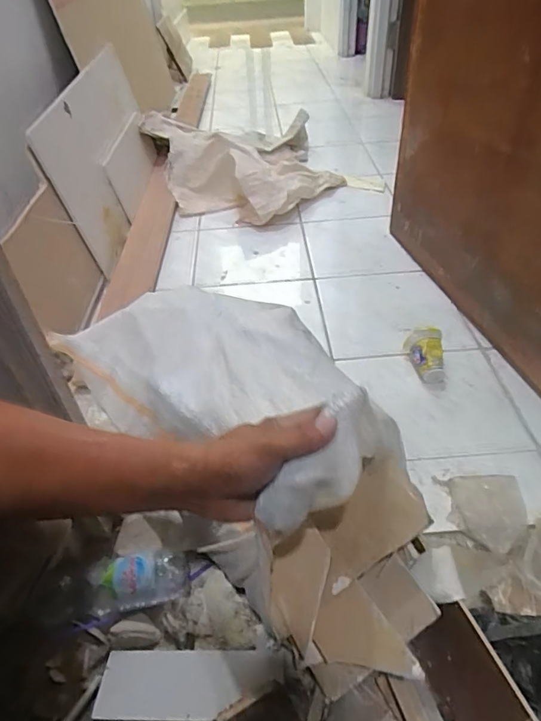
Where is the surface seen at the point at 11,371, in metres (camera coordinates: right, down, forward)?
(-0.262, 0.011, 0.482)

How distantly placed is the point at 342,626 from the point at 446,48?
3.199 feet

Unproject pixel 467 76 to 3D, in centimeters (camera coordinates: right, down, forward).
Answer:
(34.8, -50.3, 84.5)

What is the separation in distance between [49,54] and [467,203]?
1.095m

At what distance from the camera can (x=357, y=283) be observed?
117.3cm

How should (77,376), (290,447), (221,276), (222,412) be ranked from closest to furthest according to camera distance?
(290,447)
(222,412)
(77,376)
(221,276)

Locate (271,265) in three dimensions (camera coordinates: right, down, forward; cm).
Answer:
(0.2, -24.1, 121.8)

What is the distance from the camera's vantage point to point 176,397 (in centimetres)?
63.2

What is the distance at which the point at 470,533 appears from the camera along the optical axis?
683 mm

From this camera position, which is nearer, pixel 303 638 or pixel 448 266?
pixel 303 638

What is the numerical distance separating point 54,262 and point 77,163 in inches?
12.25

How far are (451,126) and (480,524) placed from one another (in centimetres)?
76.7

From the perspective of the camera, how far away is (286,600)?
47.8 cm

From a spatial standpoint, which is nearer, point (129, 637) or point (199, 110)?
point (129, 637)

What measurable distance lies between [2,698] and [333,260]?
1.033 metres

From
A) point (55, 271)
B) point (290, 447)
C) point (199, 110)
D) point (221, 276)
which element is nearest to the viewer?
point (290, 447)

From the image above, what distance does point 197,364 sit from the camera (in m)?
0.665

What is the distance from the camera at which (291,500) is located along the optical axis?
382mm

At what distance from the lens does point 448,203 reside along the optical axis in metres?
1.049

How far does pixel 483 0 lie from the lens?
0.794 meters

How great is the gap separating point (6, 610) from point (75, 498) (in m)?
0.177

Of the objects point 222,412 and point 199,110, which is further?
point 199,110

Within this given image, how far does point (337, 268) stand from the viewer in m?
1.198
